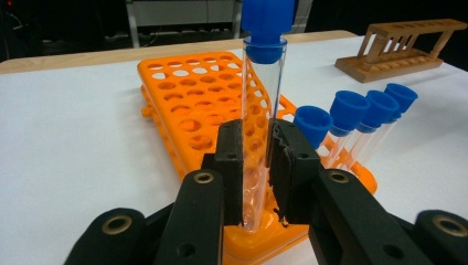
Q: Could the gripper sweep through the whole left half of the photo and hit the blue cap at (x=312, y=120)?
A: no
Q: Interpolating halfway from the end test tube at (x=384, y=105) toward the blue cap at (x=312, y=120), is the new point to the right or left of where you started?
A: left
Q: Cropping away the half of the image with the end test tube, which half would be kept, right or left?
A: left
